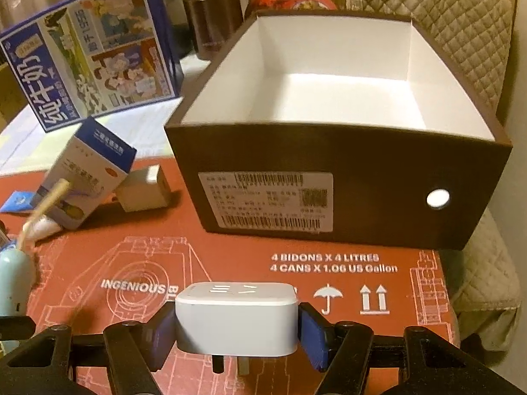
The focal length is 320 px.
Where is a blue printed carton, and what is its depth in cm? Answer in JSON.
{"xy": [99, 52], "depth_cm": 41.2}
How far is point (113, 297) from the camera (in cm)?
27.0
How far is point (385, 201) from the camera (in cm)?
21.7
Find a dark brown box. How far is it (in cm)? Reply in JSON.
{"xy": [325, 125], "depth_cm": 18.4}
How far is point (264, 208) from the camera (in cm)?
25.5
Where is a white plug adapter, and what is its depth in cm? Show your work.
Pixel: (237, 319)
Edges: (176, 318), (297, 320)
Apparent span = sqrt((297 - 176)**2 + (320 - 318)**2) = 121 px
Real span ~ 4.8 cm
Depth = focal length * real span / apparent span = 320 * 4.8 / 121 = 12.7 cm
